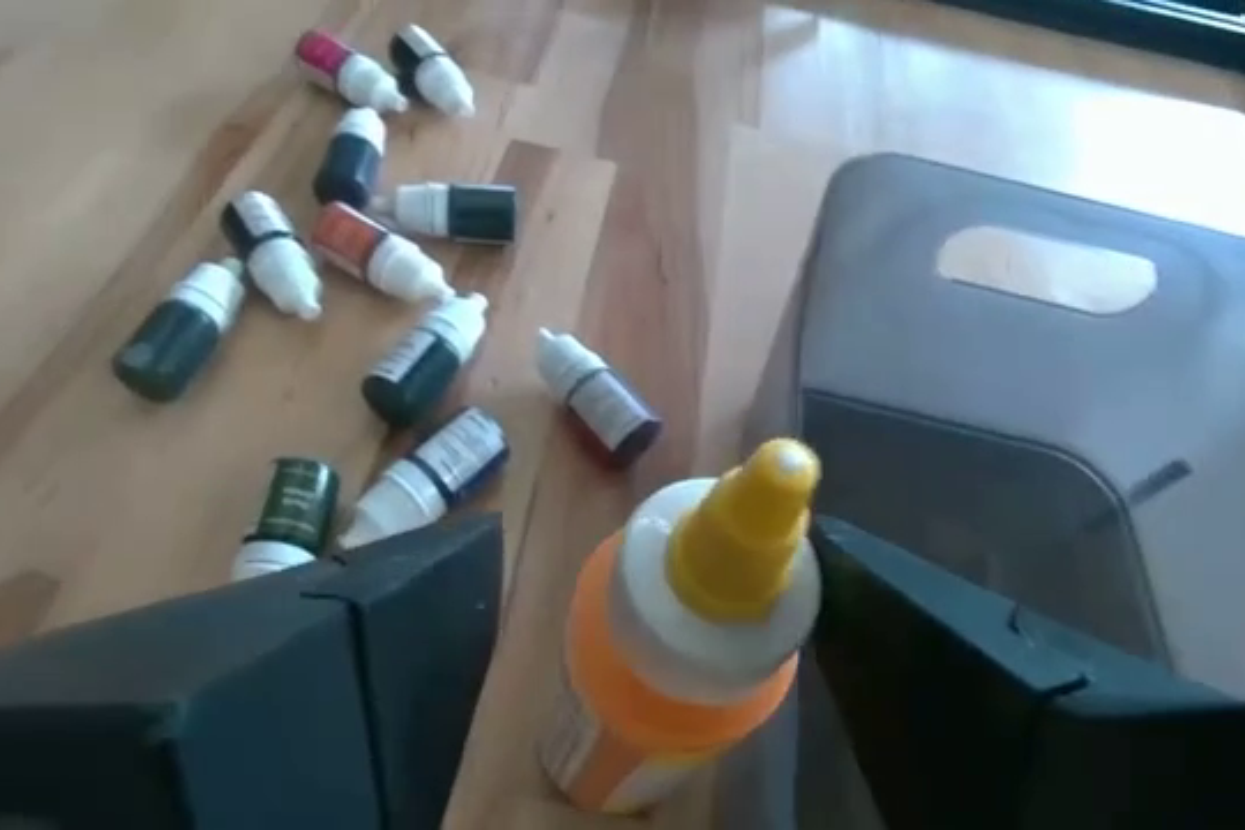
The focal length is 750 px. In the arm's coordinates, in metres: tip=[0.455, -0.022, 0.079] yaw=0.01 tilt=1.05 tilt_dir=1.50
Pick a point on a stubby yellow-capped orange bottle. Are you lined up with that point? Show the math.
Stubby yellow-capped orange bottle: pixel (681, 621)
Going straight down, the gripper lands at: (661, 542)
Gap right in the picture ≈ -0.001 m
Gap up in the picture ≈ -0.017 m
Picture right, in the arm's axes = (cos(yaw), sin(yaw)) = (cos(0.01), sin(0.01)) = (1.000, 0.010)
Picture up, in the arm's axes = (-sin(yaw), cos(yaw)) = (-0.010, 1.000)
Move = gap right × picture right + gap up × picture up = -0.001 × (1.000, 0.010) + (-0.017) × (-0.010, 1.000) = (-0.001, -0.017) m
Goal = tip + move = (0.455, -0.022) + (-0.001, -0.017) = (0.454, -0.039) m
Length of the move = √((-0.001)² + (-0.017)²) = 0.017 m
Lined up (within 0.02 m)? 0.017 < 0.02, so yes
